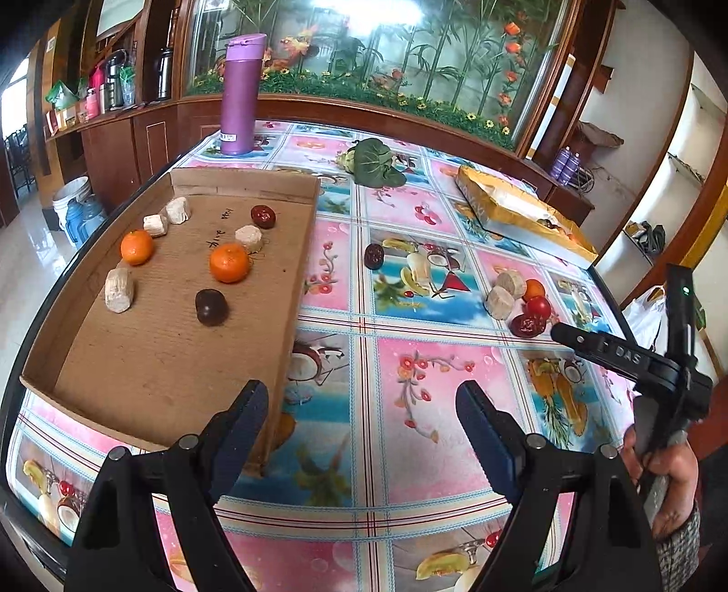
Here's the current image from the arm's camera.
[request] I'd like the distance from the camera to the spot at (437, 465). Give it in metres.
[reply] 0.161 metres
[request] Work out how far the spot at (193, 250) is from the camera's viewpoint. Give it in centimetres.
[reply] 23.0 centimetres
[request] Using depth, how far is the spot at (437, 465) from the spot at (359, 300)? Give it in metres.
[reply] 0.148 metres
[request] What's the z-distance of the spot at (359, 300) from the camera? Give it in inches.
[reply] 9.6 inches
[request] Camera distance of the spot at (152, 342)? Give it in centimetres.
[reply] 16.4 centimetres
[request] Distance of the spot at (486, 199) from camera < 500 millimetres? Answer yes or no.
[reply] yes
